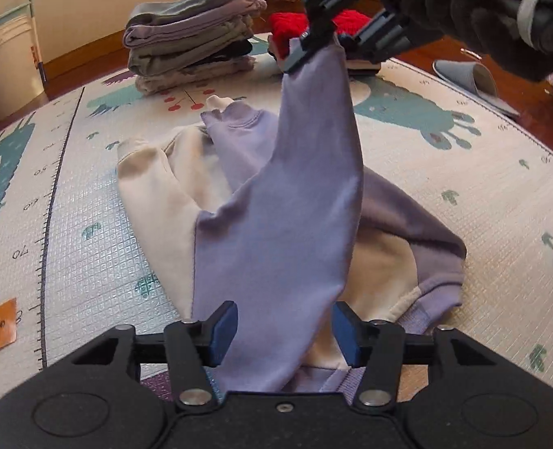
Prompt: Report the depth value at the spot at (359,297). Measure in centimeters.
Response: 21.6

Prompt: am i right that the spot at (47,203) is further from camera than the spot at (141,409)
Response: Yes.

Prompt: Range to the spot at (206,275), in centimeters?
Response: 22.4

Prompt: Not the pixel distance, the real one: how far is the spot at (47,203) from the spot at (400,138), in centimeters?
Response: 50.2

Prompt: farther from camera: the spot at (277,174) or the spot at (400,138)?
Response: spot at (400,138)

